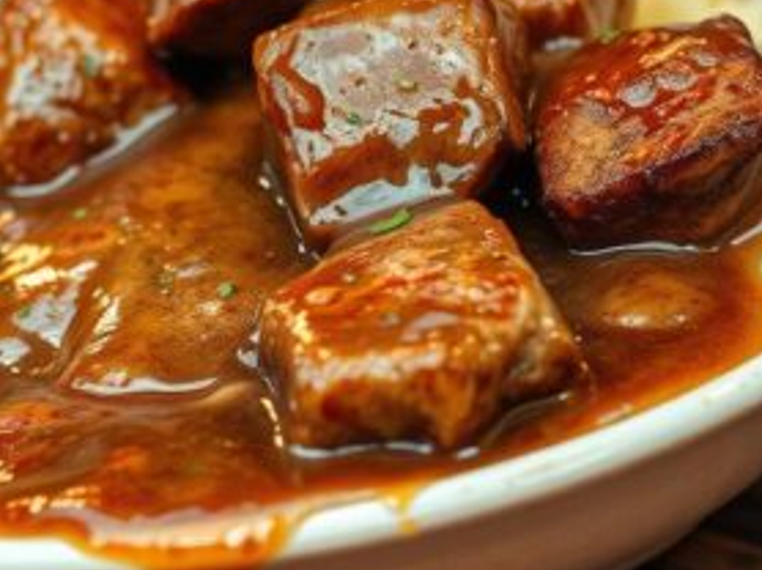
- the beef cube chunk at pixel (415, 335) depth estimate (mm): 479
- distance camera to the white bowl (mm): 460
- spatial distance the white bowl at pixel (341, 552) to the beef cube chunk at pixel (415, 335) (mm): 38
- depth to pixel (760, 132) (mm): 520
